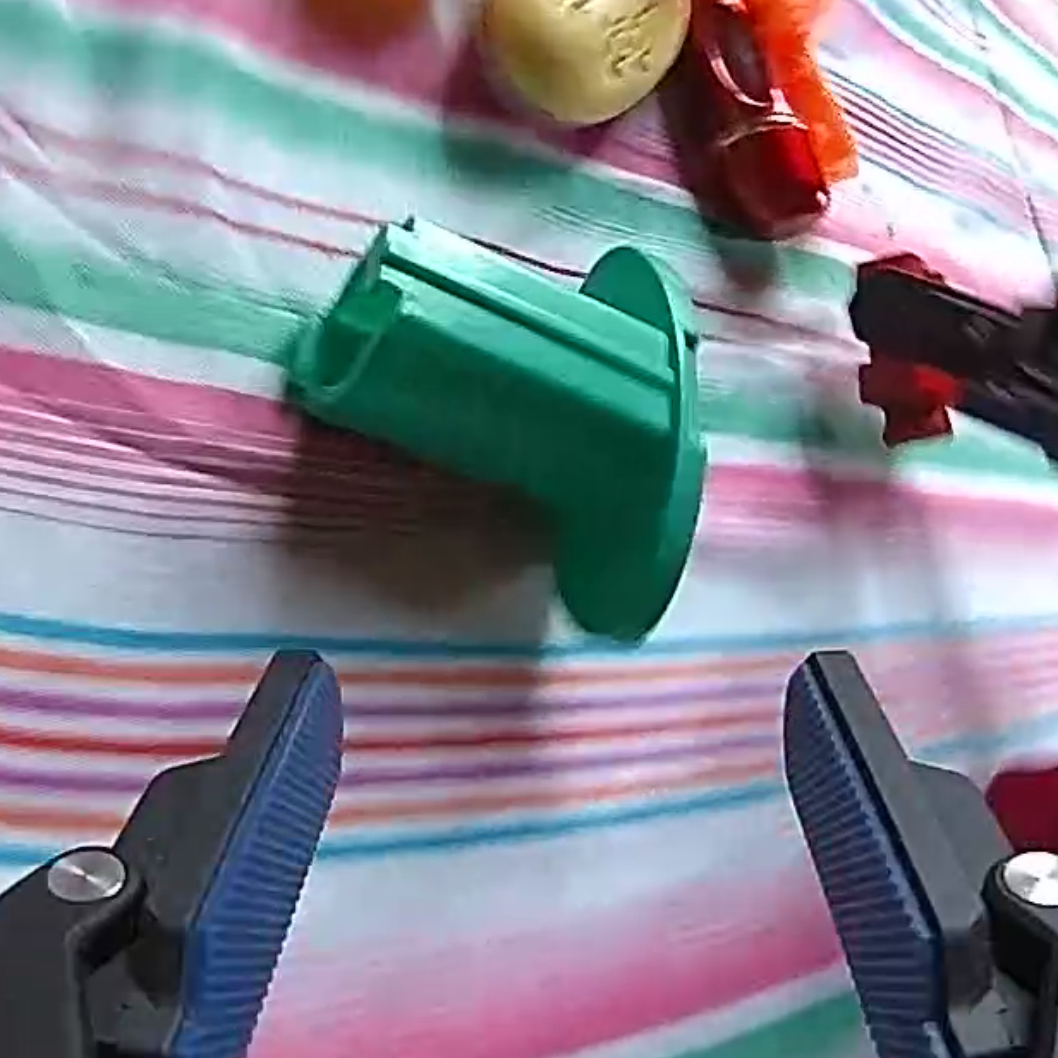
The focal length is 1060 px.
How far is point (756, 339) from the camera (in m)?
0.245
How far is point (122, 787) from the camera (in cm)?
12.4
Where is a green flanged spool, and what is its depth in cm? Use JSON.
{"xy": [517, 428], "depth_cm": 15.9}
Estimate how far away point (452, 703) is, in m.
0.161
